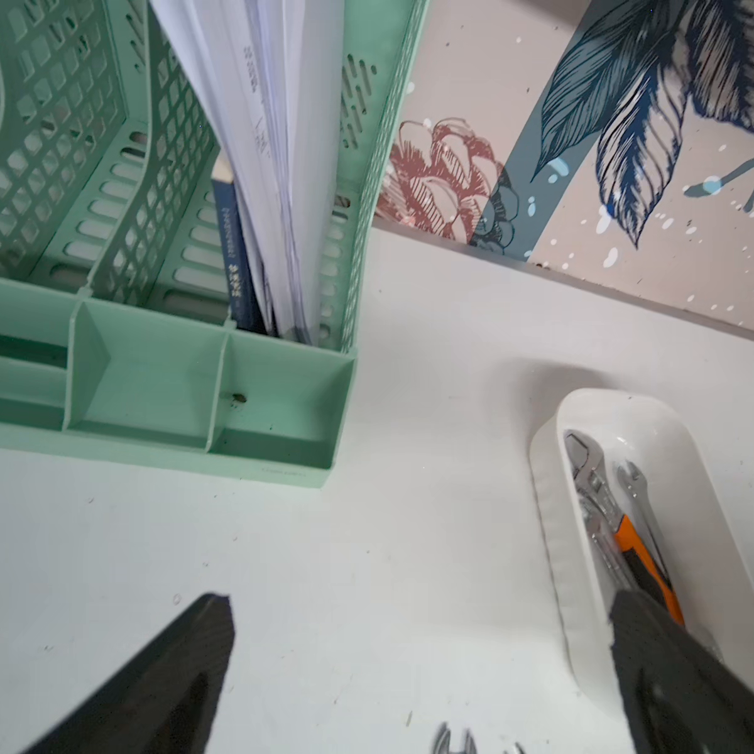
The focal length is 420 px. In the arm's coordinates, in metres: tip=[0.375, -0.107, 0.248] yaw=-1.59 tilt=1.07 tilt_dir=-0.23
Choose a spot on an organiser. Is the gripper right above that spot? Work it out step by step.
Organiser: at (22, 150)
Where the gripper would land: (299, 636)
Offset right in the picture: about -0.240 m
Offset up in the picture: about 0.271 m
Picture right, in the arm's axes = (cos(yaw), sin(yaw)) = (cos(-1.59), sin(-1.59)) = (-0.019, -1.000)
Picture up, in the arm's axes = (-sin(yaw), cos(yaw)) = (1.000, -0.019)
Move = offset right * picture right + offset up * picture up = -0.240 * (-0.019, -1.000) + 0.271 * (1.000, -0.019) = (0.276, 0.235) m
Target = tip + move = (0.375, -0.107) + (0.276, 0.235) = (0.651, 0.128) m
Length of the move = sqrt(0.276^2 + 0.235^2) = 0.362 m
Lined up (within 0.02 m)? 0.362 >= 0.02, so no
